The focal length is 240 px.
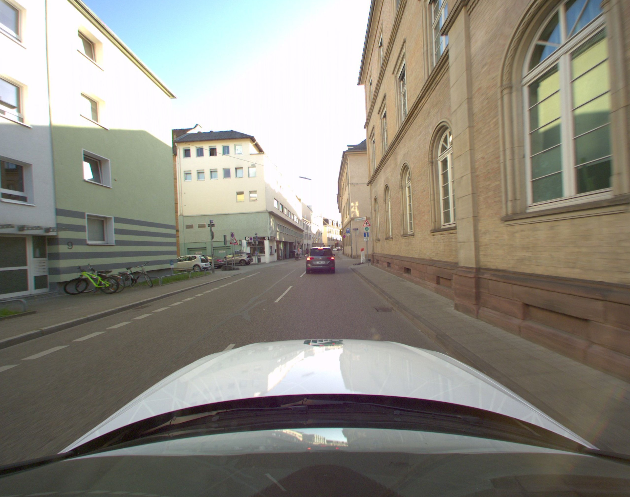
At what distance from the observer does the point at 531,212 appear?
358 cm

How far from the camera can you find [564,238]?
9.54 ft

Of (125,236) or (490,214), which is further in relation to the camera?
(125,236)

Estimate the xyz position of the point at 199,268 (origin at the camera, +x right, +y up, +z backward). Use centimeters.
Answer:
(-874, -152, -1836)

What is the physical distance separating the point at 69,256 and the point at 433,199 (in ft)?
45.0

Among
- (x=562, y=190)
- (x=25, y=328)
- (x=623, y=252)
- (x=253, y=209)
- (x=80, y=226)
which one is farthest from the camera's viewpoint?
(x=253, y=209)

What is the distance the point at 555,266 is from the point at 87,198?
1524 centimetres

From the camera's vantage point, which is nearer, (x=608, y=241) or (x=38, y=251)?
(x=608, y=241)

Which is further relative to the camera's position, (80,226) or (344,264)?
(344,264)

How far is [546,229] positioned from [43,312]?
1153cm

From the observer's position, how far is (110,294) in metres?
9.74

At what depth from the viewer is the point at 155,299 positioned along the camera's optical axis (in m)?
8.83

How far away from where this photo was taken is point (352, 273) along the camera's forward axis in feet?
47.0

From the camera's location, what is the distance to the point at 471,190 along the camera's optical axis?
455 cm

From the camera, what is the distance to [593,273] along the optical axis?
2626mm

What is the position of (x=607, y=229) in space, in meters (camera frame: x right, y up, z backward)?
(3.11, 0.20, -2.48)

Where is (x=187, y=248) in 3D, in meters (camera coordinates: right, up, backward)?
(-16.09, -0.06, -30.64)

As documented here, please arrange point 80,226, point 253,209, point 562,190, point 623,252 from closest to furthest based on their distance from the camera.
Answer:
1. point 623,252
2. point 562,190
3. point 80,226
4. point 253,209

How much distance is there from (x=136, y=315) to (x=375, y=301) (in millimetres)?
6614

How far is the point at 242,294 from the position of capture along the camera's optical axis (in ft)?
27.4

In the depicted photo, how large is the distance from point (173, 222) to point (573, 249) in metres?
18.6

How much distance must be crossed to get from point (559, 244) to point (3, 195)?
46.4ft

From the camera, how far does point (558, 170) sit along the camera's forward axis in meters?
3.16
